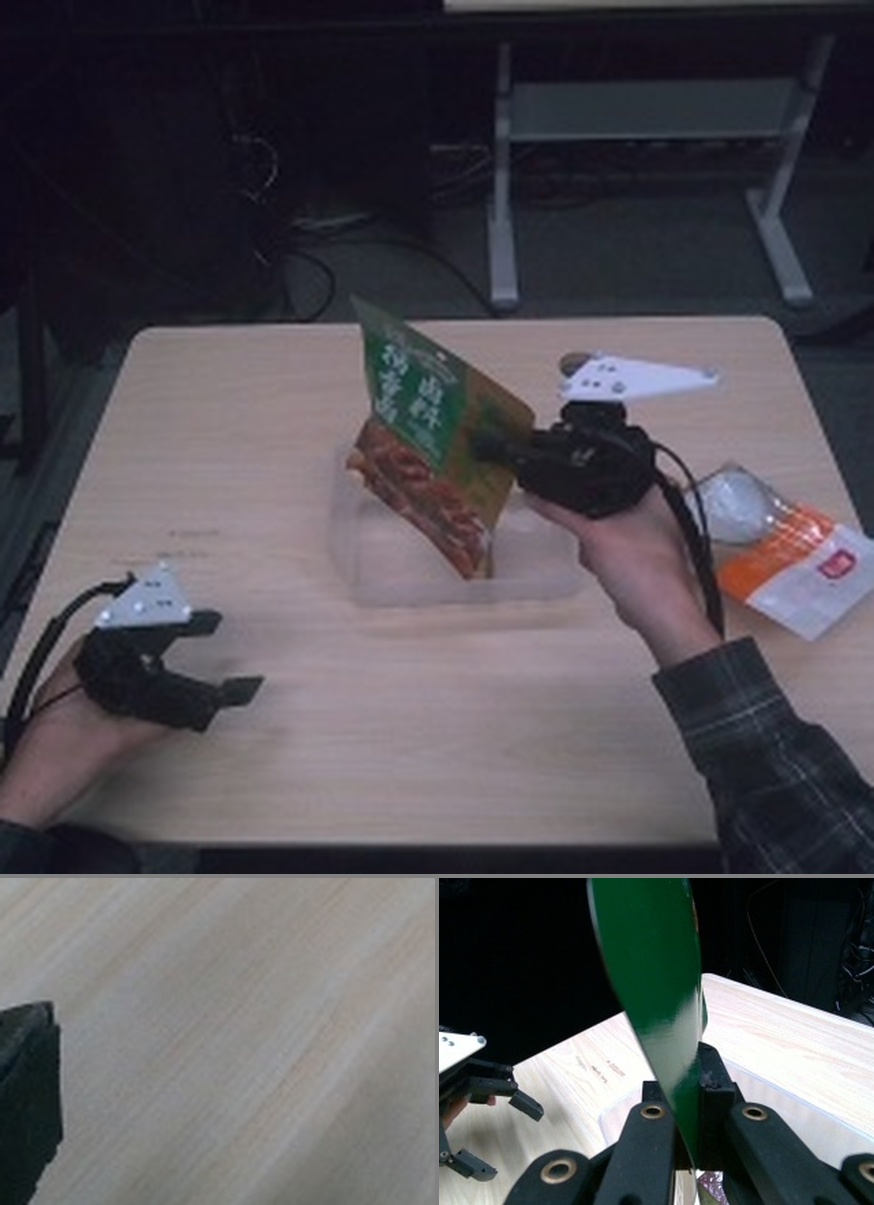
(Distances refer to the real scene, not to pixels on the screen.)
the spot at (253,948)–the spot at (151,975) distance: 1 inch
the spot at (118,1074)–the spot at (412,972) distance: 3 inches
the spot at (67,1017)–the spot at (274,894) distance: 2 inches
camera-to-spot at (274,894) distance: 6 inches
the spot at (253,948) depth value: 6 inches
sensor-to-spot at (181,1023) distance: 6 inches
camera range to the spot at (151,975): 6 inches
